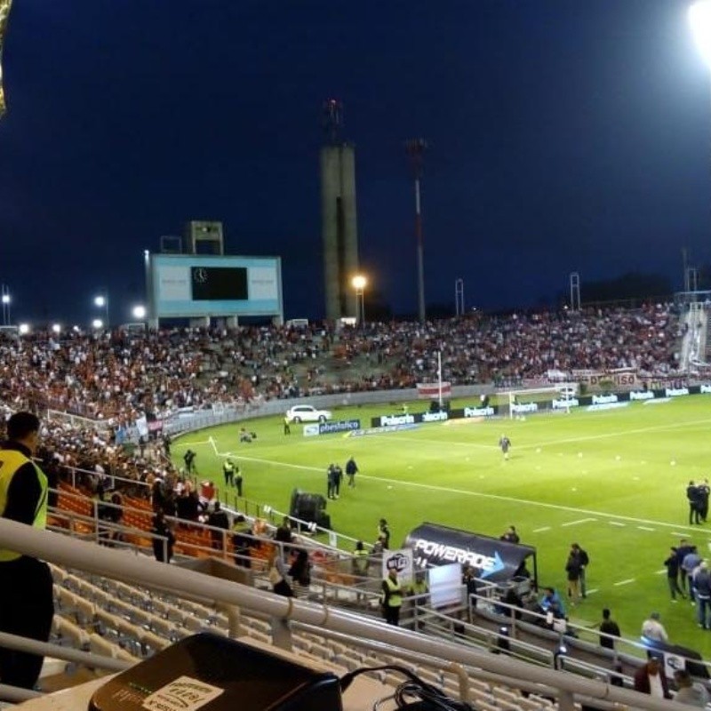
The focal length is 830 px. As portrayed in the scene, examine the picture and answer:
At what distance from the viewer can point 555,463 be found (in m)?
34.5

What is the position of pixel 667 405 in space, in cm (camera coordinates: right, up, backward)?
(2080, -335, -5550)

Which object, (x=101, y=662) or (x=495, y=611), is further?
(x=495, y=611)

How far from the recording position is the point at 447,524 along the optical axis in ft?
81.7

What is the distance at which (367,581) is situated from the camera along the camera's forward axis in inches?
637

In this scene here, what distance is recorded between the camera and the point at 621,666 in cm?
1255

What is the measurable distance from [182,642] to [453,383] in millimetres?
69457

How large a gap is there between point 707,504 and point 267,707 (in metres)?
24.8

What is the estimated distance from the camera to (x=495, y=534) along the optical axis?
77.3 feet

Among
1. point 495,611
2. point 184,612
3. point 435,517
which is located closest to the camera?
point 184,612

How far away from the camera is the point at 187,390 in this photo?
58656 millimetres

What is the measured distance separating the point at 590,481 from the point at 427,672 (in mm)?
26056

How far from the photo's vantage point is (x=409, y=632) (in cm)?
273

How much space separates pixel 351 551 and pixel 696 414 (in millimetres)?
33989

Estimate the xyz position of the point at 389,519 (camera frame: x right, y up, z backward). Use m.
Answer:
(1.07, -5.12, -25.97)

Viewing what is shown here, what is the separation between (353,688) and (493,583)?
14.6m

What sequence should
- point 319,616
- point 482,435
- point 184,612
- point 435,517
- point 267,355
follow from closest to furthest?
point 319,616 < point 184,612 < point 435,517 < point 482,435 < point 267,355

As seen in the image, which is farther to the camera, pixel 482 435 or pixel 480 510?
pixel 482 435

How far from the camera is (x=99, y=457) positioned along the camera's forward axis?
982 inches

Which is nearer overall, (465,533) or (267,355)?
(465,533)

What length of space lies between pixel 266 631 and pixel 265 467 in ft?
98.3

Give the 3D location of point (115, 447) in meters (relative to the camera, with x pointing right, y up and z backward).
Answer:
(-9.22, -3.53, -31.86)

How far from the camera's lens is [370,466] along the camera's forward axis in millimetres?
36031
